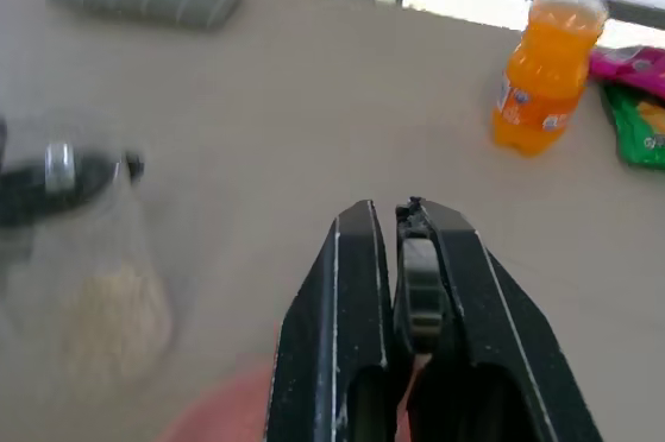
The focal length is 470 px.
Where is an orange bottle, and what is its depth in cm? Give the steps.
Position in the image: (546, 71)
Opposite edges: (521, 42), (588, 64)
Size in pixels = √((588 - 521)² + (64 - 42)²) = 71 px
Real size ≈ 5.5 cm
Depth = focal length × real size / size in pixels = 470 × 5.5 / 71 = 36.4 cm
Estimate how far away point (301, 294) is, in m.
0.07
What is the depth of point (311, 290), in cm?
7.0
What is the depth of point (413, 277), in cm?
6.4
